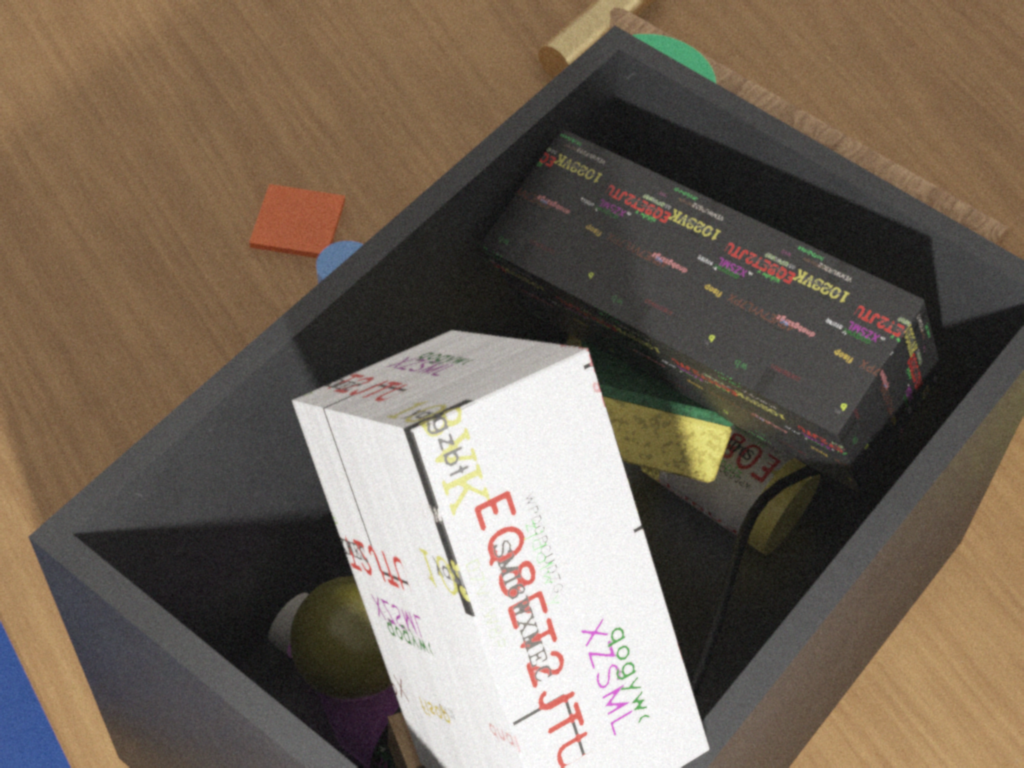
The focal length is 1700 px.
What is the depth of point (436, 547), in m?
0.570
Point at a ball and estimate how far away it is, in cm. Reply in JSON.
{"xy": [338, 643], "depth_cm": 75.2}
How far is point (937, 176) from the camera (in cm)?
108.3
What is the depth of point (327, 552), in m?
0.881
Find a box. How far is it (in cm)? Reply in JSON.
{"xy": [718, 307], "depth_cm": 74.8}
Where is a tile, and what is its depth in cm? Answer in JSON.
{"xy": [297, 221], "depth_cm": 104.0}
